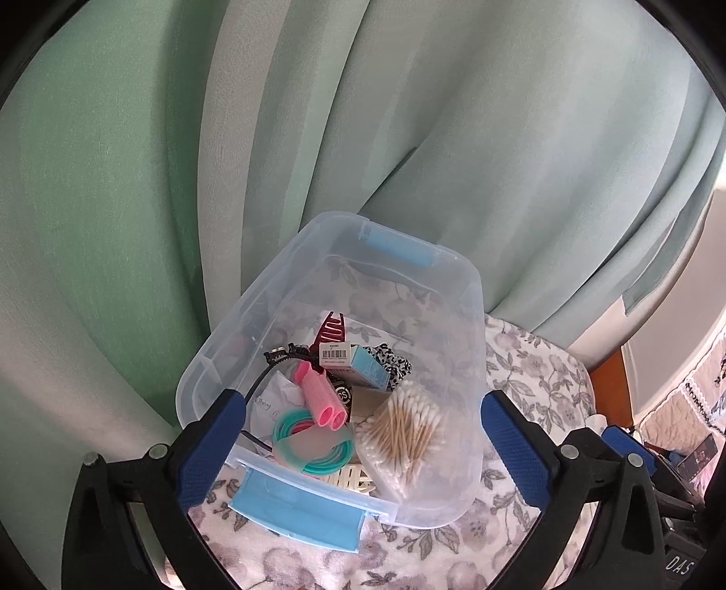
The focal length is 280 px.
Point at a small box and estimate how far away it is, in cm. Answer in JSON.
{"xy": [349, 361], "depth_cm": 26.5}
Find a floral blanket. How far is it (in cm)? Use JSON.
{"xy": [522, 363], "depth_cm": 45.1}
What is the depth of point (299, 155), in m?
0.245
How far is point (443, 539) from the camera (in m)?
0.230
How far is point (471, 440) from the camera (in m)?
0.174
